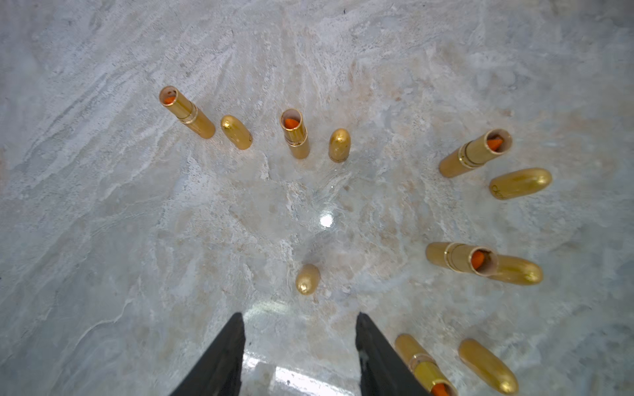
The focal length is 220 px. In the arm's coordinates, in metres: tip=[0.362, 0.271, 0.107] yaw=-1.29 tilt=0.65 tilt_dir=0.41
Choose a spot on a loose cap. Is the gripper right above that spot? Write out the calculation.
Loose cap: at (308, 279)
Spot straight below the gripper: (314, 290)
Offset right in the picture ~ -0.004 m
Offset up in the picture ~ 0.007 m
Picture right, in the arm's axes = (cos(yaw), sin(yaw)) = (cos(-1.29), sin(-1.29)) = (0.277, -0.961)
Picture up, in the arm's axes = (-sin(yaw), cos(yaw)) = (0.961, 0.277)
Move = offset right * picture right + offset up * picture up = -0.004 * (0.277, -0.961) + 0.007 * (0.961, 0.277) = (0.006, 0.006) m
Goal = tip + move = (0.362, 0.271) + (0.006, 0.006) = (0.368, 0.277) m
Distance to move = sqrt(0.006**2 + 0.006**2) = 0.008 m
Lined up (within 0.02 m)? 0.008 < 0.02, so yes
